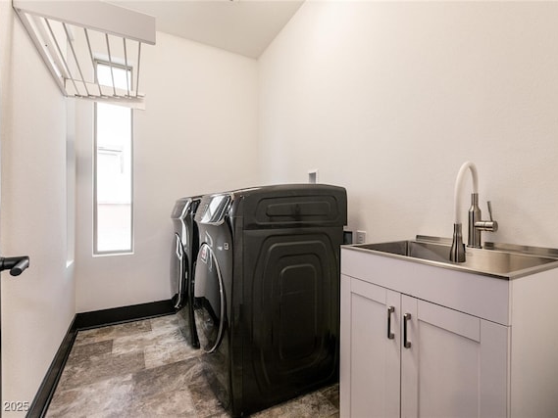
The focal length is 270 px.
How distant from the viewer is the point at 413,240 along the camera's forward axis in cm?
141

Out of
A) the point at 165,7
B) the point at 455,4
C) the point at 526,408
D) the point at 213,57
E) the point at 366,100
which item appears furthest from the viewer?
the point at 213,57

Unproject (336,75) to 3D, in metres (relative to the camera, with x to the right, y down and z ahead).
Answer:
(0.45, -1.03, 2.03)

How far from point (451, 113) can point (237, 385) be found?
176 centimetres

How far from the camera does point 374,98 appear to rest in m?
1.70

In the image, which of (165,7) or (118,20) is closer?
(118,20)

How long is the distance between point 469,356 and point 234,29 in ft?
10.6

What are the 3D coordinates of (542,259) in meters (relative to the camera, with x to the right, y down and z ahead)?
(0.98, 0.19, 0.95)

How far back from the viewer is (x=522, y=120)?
103cm

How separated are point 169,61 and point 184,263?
2219 mm

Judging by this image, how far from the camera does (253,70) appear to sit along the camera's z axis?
11.1ft

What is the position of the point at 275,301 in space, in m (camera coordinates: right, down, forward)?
(-0.02, 0.52, 1.47)

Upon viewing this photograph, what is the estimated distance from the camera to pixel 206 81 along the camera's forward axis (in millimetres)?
3098

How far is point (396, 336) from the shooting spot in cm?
96

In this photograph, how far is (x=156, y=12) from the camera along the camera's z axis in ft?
8.26

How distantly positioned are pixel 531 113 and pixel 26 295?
234 centimetres

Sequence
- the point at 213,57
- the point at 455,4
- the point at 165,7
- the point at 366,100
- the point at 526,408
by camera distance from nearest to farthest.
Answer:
the point at 526,408 → the point at 455,4 → the point at 366,100 → the point at 165,7 → the point at 213,57

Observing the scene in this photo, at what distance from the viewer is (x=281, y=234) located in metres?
1.48

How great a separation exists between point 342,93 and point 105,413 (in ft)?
8.26

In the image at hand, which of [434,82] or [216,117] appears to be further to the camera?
[216,117]

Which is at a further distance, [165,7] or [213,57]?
[213,57]

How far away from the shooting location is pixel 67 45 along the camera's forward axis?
2306 mm

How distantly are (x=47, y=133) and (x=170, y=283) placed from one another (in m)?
1.75
